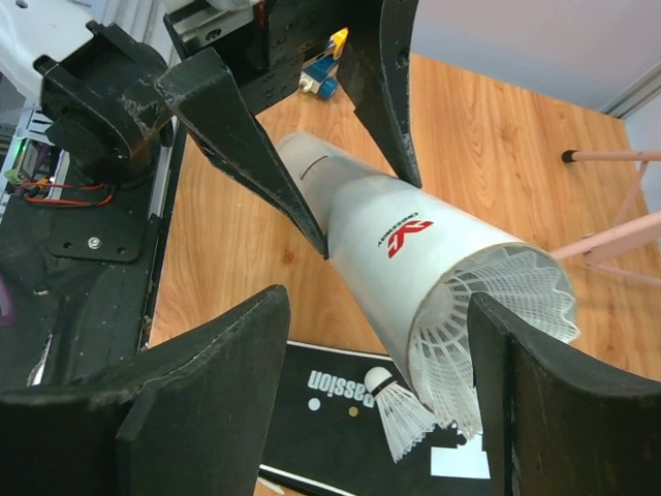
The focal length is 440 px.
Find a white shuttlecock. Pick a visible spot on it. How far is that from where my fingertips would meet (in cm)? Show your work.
Where the fingertips would meet: at (376, 299), depth: about 14.9 cm
White shuttlecock: at (406, 417), depth: about 41.0 cm
Ahead = object depth - fingertip depth = 41.0 - 14.9 = 26.1 cm
Right of the fingertips: about 1.7 cm
Down from the fingertips: about 14.2 cm
Distance = sqrt(ahead^2 + right^2 + down^2) = sqrt(26.1^2 + 1.7^2 + 14.2^2) = 29.8 cm
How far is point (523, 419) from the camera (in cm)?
8.2
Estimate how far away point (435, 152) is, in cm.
59.9
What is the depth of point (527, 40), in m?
0.680
